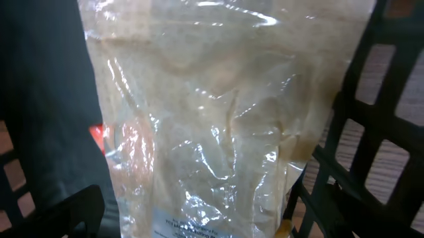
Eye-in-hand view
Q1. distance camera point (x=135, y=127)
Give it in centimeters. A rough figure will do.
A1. 16

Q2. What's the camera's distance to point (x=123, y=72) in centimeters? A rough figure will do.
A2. 15

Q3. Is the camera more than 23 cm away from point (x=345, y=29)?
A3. No

